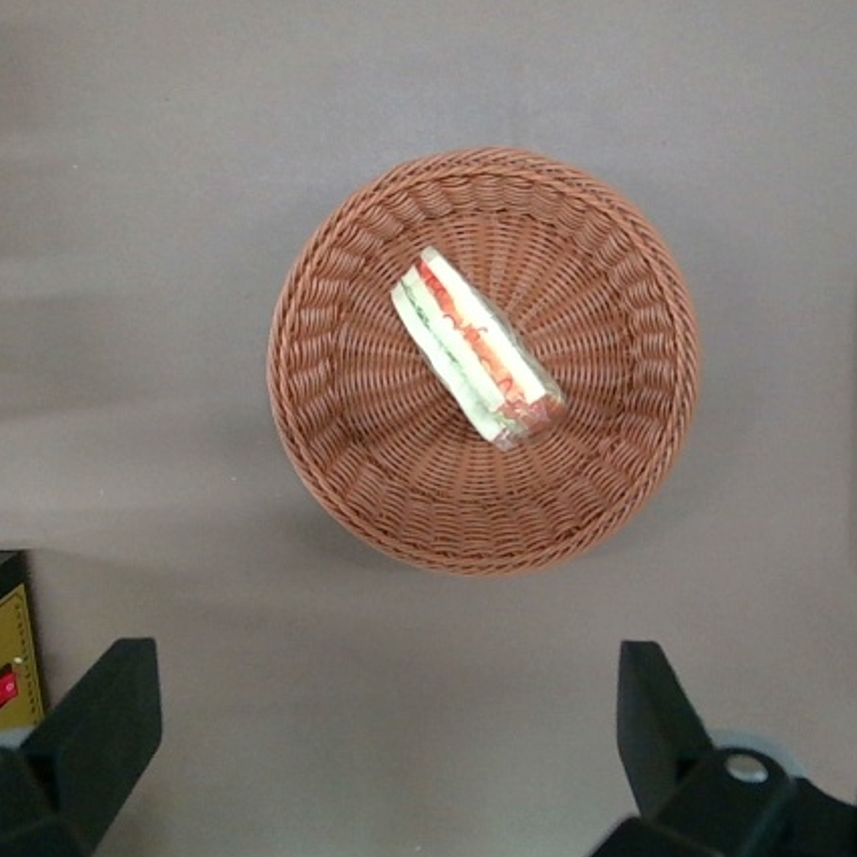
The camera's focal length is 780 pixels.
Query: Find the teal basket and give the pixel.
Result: Not in the image
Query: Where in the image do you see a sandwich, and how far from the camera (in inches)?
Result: <472, 343>, 19.2 inches
